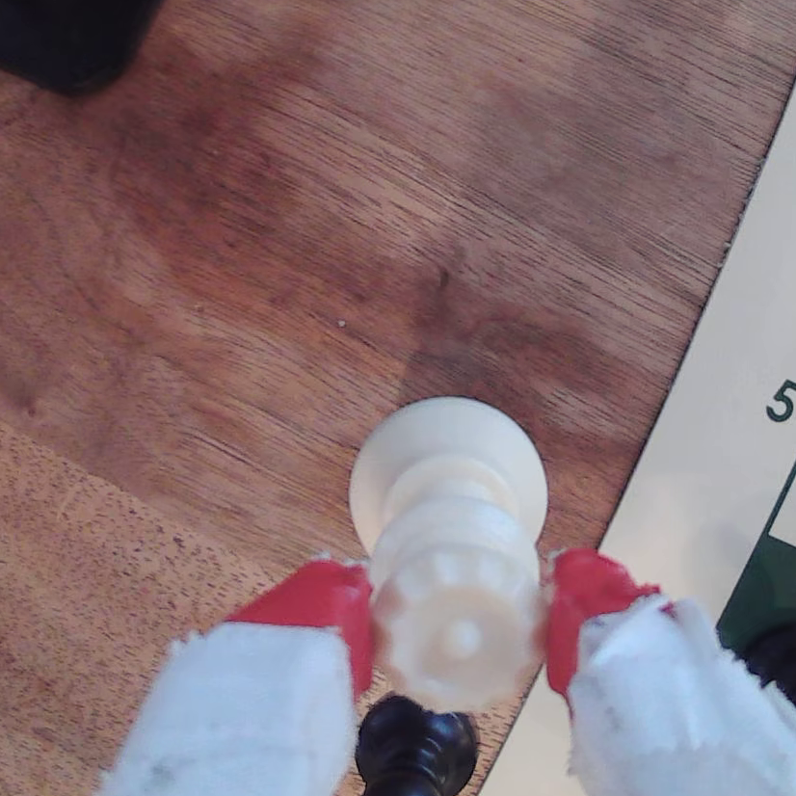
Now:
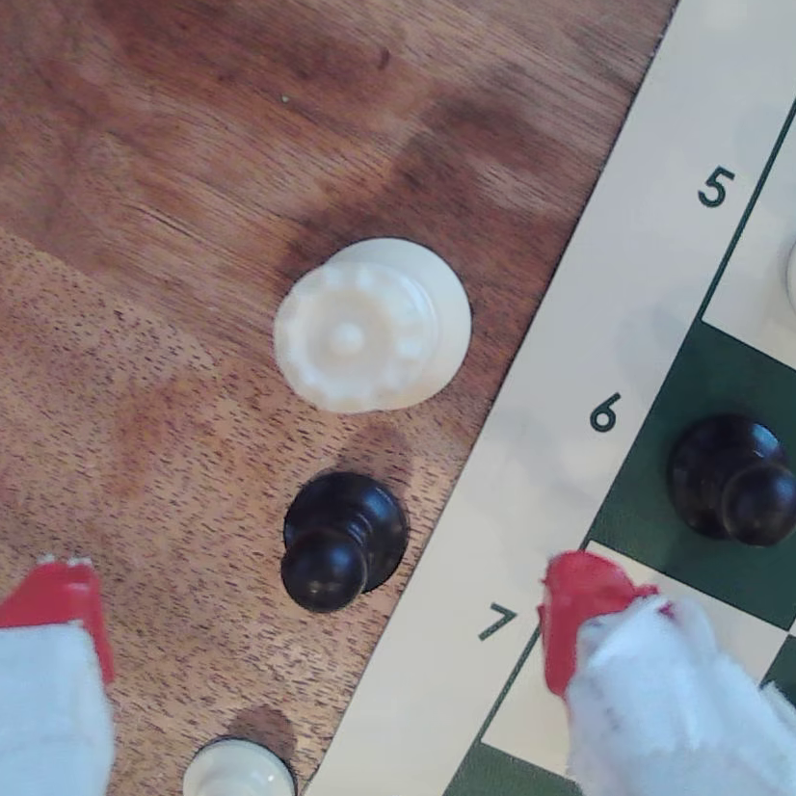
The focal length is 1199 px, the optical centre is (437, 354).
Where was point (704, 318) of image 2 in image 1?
[771, 532]
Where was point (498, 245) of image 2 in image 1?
[565, 469]
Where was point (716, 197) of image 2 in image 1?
[784, 411]
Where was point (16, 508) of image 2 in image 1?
[85, 724]
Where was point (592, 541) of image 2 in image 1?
hidden
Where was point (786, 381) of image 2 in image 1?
out of view
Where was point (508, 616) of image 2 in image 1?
out of view
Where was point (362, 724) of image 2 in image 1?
out of view
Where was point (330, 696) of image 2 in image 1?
out of view
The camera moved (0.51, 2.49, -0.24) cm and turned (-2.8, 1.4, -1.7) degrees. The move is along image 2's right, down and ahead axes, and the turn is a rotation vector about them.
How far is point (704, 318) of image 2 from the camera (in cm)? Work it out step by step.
Match in image 1: (771, 532)
Lens distortion: too large to triangulate
Depth ≈ 17.3 cm
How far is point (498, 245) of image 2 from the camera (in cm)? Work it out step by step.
Match in image 1: (565, 469)
Lens distortion: small
Corrected for the turn = (565, 469) rotated by (2.8, -1.4, 1.7) degrees = (532, 413)
Disparity in y = 413 - 245 = 168 px
Pixels from centre = 413 - 354 = 59 px
Depth = (focal length × move down - pixels from centre × move ahead) / disparity = (1199 × 2.49 - 59 × (-0.24)) / 168 = (2985.51 - (-14.16)) / 168 = 2999.67 / 168 = 17.9 cm
